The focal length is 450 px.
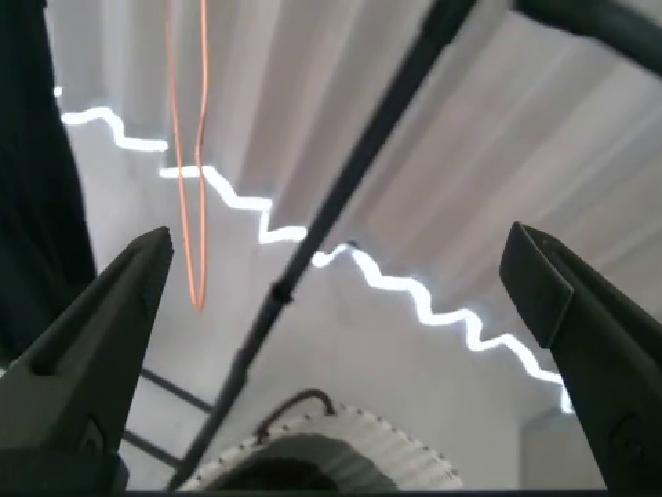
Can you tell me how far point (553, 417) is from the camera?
4.453 feet

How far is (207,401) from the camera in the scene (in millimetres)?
1177

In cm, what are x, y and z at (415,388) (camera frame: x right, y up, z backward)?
(26.1, -43.4, -139.6)

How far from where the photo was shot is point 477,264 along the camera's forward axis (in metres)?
1.250

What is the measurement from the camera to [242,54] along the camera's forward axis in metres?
1.029

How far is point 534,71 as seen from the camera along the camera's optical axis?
0.842 metres

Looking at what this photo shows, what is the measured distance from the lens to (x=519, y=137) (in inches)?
37.13

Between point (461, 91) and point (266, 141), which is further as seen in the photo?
point (266, 141)

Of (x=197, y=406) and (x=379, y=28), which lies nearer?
(x=379, y=28)

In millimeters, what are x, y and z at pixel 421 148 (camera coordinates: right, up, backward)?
(211, 237, -1066)

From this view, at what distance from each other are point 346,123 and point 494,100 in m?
0.344

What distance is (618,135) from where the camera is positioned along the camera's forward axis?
855 millimetres

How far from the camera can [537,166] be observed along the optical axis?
97.0cm

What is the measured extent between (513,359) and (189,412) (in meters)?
1.016

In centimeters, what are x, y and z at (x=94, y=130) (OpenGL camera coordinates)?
(-77.5, 38.7, -140.4)

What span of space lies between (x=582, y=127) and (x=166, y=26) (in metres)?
0.938

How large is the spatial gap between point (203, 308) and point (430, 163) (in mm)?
753

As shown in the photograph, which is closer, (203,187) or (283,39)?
(283,39)

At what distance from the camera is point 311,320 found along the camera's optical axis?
139.6 centimetres

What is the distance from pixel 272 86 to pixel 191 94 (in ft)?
0.779

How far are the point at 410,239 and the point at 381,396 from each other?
48.0 cm
